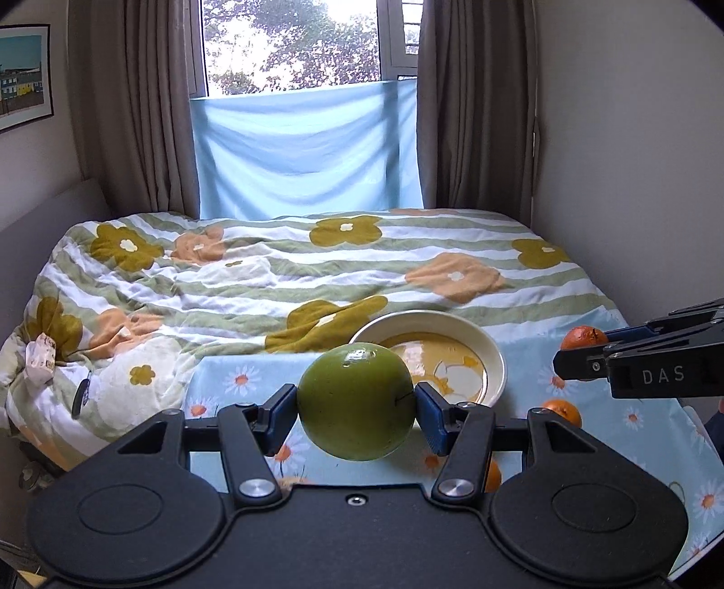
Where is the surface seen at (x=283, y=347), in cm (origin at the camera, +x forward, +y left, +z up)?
(74.7, 16.4, -7.3)

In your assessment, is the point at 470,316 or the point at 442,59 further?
the point at 442,59

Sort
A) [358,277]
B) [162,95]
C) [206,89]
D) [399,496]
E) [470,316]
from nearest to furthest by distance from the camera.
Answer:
[399,496] < [470,316] < [358,277] < [162,95] < [206,89]

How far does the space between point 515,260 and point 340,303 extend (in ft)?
2.017

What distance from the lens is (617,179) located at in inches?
32.35

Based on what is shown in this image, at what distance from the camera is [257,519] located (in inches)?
2.08

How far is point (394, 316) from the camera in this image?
478mm

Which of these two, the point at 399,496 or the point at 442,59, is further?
the point at 442,59

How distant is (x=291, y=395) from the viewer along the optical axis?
0.432 ft

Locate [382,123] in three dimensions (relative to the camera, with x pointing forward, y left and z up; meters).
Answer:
(1.445, -0.125, 0.922)

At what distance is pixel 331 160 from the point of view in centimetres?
153.4

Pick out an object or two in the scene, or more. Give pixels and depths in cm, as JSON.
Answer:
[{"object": "bowl", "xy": [496, 358], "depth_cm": 40.5}, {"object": "green apple", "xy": [356, 401], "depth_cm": 12.5}]

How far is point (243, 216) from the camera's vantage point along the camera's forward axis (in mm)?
1651

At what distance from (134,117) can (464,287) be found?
1.600 meters

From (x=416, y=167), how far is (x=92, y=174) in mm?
1697

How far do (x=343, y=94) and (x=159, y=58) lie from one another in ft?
2.957

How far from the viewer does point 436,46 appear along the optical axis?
1.085 metres

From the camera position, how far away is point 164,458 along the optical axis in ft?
0.225
